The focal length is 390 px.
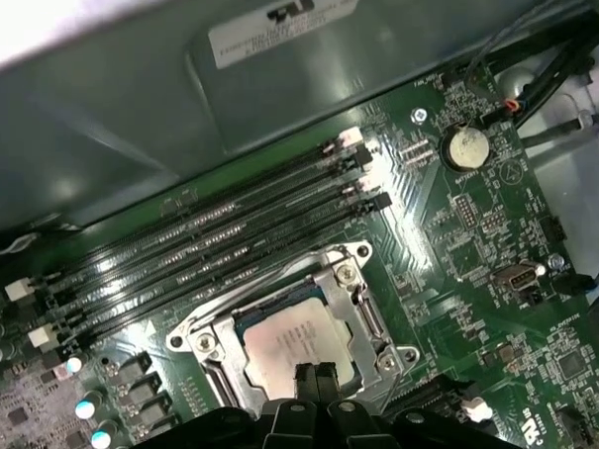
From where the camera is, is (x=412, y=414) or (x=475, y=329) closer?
(x=412, y=414)

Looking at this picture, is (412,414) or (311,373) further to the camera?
(311,373)

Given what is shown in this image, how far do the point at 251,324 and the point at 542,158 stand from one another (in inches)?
6.99

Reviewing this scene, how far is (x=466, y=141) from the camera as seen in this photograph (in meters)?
0.18

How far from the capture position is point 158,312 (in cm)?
17.4

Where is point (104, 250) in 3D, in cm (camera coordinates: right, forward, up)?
(-8.6, 17.0, -1.2)

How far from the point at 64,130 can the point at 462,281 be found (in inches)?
7.01

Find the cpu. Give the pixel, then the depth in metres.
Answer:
(291, 340), 0.174 metres

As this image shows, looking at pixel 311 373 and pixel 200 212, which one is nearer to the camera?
pixel 311 373

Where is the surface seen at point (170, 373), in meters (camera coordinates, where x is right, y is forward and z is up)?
(-0.058, 0.175, -0.067)

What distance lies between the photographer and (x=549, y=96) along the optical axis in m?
0.20

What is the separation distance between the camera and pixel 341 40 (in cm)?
9.4

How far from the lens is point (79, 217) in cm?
16.3

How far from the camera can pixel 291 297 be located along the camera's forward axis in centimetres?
17.6

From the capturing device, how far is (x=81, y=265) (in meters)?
0.17

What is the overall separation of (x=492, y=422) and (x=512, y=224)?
9.4 cm

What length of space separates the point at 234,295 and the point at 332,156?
3.01 inches

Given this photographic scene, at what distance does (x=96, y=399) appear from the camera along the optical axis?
0.553 feet
